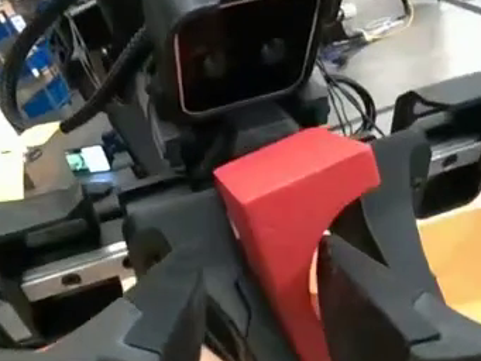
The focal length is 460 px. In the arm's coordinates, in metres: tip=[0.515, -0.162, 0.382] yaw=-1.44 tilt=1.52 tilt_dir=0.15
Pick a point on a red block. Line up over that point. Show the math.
Red block: pixel (295, 230)
Going straight down, the gripper lands at: (255, 267)
Error right in the image ~ 0.012 m
Error up in the image ~ 0.001 m
Image right, in the arm's axes = (cos(yaw), sin(yaw)) = (cos(-1.44), sin(-1.44)) = (0.130, -0.991)
Image up, in the arm's axes = (-sin(yaw), cos(yaw)) = (0.991, 0.130)
Move = error right * image right + error up * image up = 0.012 * (0.130, -0.991) + 0.001 * (0.991, 0.130) = (0.003, -0.012) m
New position = tip + move = (0.515, -0.162) + (0.003, -0.012) = (0.518, -0.174) m
Length of the move = sqrt(0.003**2 + (-0.012)**2) = 0.012 m
Lined up already (within 0.02 m)? 0.012 < 0.02, so yes
